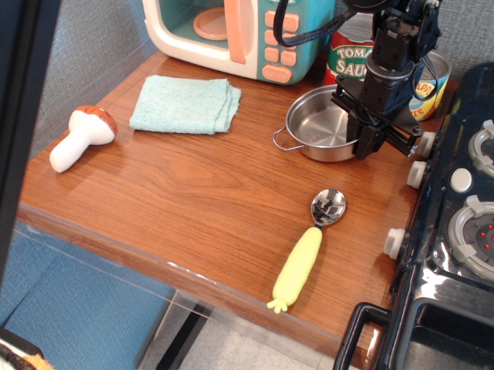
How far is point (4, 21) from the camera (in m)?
0.126
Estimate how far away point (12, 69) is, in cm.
13.4
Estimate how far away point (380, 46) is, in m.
0.389
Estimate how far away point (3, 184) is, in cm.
14.8
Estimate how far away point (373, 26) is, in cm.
38.8
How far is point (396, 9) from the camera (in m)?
0.332
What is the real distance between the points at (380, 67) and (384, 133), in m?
0.071
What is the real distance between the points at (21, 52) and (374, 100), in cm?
34.7
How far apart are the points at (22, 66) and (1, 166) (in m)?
0.032
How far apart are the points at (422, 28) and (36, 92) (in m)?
0.302
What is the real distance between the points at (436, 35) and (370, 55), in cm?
5.4
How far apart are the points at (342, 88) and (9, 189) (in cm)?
37.7
